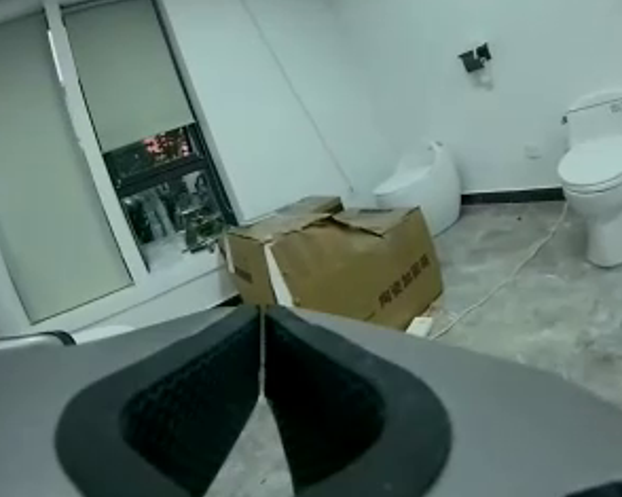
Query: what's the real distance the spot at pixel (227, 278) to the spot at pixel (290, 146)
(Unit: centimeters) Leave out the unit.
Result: 107.1
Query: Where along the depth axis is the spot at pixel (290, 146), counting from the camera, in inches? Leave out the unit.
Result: 91.7
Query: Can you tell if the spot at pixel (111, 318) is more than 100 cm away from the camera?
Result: Yes
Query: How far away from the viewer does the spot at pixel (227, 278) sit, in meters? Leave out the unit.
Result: 2.248
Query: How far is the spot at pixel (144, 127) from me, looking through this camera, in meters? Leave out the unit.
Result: 1.994
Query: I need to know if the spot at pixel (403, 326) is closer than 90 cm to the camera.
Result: No
